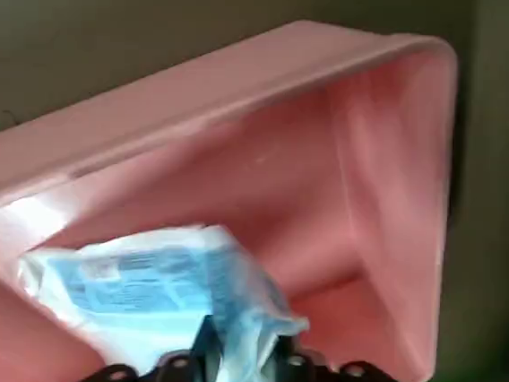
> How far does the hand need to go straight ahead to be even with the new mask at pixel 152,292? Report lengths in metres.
0.037 metres
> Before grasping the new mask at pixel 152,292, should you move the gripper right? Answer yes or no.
No
